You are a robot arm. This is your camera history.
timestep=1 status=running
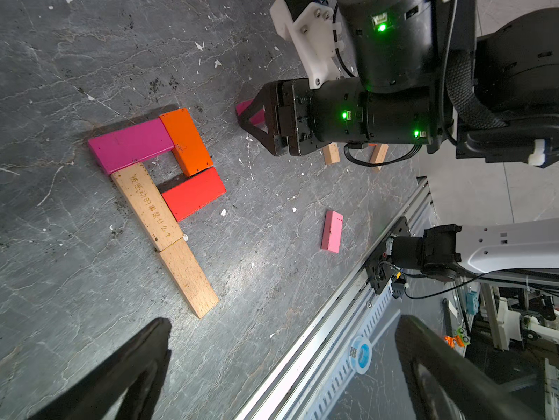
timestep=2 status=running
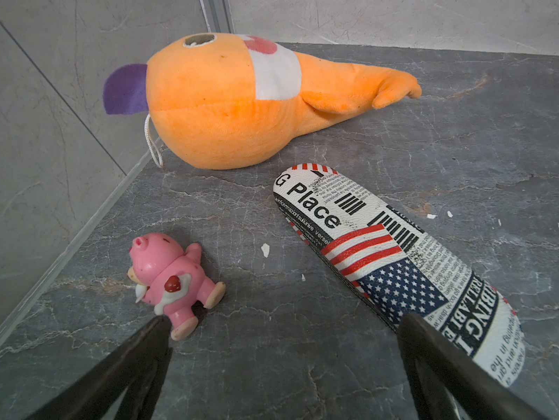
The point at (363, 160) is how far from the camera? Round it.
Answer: Its depth is about 21 cm.
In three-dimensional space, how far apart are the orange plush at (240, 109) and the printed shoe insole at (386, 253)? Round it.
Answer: About 12 cm apart.
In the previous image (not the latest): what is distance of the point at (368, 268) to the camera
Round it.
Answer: Depth: 45 cm.
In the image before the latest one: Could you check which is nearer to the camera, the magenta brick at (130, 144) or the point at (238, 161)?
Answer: It looks like the magenta brick at (130, 144) is nearer.
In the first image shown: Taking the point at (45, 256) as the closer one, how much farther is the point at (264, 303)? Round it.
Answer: Roughly 12 cm.
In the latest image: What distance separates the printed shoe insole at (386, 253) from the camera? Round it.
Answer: That's 13 cm.
